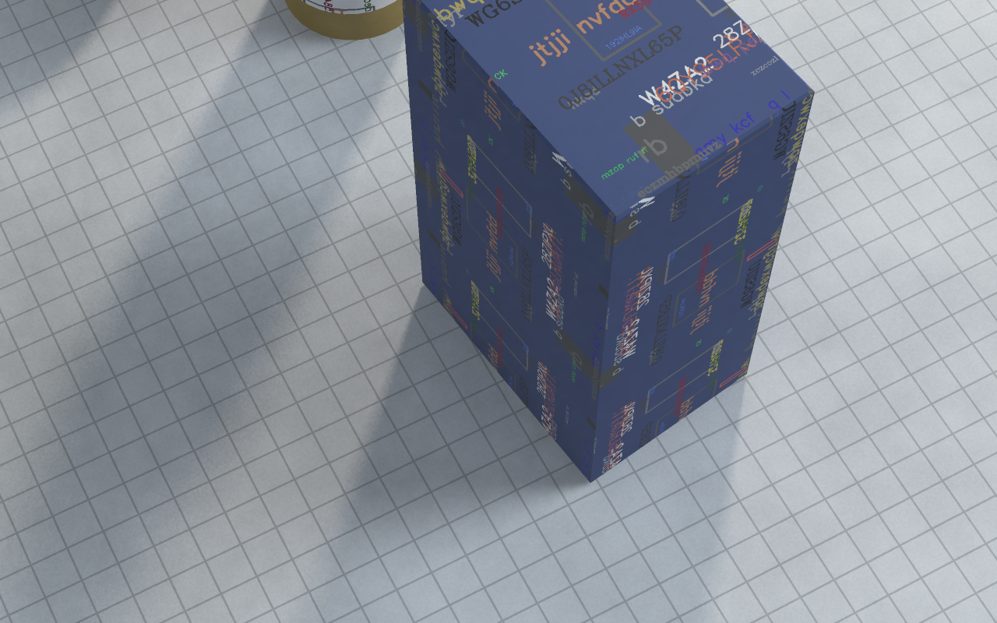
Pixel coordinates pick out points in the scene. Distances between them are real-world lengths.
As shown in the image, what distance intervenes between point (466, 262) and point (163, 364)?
10.9cm

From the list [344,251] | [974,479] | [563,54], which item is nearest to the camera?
[563,54]

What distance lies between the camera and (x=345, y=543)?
0.602 metres

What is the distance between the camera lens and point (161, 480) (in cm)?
61.3

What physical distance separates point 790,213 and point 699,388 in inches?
3.24

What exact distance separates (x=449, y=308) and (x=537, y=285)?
0.295 feet

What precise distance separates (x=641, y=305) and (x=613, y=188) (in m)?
0.057

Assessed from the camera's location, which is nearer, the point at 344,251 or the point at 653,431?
the point at 653,431

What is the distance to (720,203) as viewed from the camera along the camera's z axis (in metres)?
0.508

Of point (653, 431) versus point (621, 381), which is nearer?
point (621, 381)

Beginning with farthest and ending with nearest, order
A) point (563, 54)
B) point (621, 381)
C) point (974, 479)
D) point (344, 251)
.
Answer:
point (344, 251) > point (974, 479) > point (621, 381) > point (563, 54)

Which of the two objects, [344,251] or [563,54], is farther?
[344,251]

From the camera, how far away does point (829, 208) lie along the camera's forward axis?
0.659m

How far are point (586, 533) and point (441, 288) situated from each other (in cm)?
9.1

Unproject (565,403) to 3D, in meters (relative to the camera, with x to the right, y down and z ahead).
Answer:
(0.020, 0.027, 0.587)

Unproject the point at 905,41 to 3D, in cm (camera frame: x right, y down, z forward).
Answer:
(14.2, -9.4, 69.1)

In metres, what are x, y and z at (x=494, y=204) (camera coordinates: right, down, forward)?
(-0.001, -0.029, 0.542)

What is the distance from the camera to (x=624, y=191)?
18.80 inches

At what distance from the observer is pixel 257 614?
23.30 inches

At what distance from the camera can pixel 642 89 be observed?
1.613ft

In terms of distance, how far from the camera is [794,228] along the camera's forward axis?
2.150 feet

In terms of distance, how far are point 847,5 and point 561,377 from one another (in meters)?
0.205

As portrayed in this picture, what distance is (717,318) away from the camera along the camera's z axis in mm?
572
